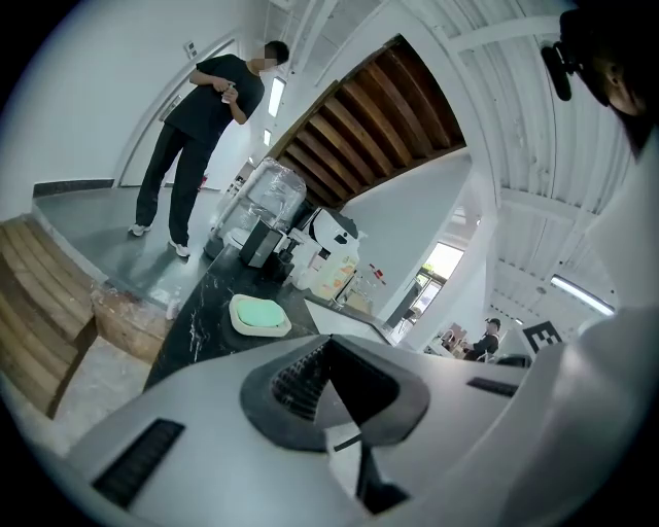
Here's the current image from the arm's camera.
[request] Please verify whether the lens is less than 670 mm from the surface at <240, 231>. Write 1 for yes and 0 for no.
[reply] 0
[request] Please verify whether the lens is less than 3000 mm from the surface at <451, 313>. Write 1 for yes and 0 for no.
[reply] 1
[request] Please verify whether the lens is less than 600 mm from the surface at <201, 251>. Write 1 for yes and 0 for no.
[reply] 0
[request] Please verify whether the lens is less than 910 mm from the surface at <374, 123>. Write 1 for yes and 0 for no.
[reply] 0
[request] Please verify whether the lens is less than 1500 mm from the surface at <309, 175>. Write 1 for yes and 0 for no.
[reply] 0
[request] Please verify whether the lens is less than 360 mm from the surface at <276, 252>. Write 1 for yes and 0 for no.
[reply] 0
